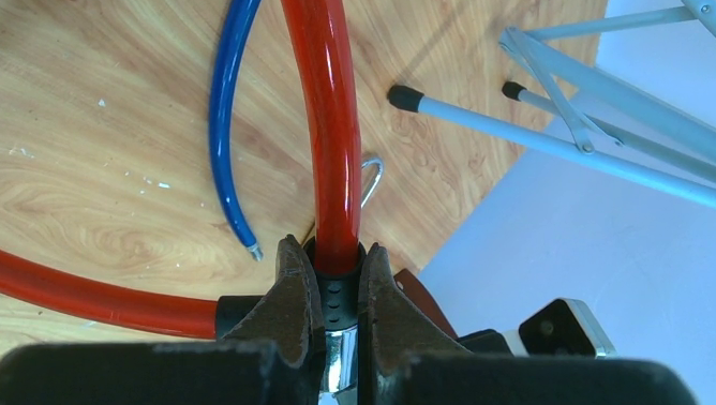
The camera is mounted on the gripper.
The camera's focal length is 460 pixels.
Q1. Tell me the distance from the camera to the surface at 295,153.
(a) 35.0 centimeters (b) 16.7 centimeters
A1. a

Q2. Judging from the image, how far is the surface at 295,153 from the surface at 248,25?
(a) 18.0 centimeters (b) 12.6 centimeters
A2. b

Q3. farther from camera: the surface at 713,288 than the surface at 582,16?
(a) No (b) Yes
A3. b

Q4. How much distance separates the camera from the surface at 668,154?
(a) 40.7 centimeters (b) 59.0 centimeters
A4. a

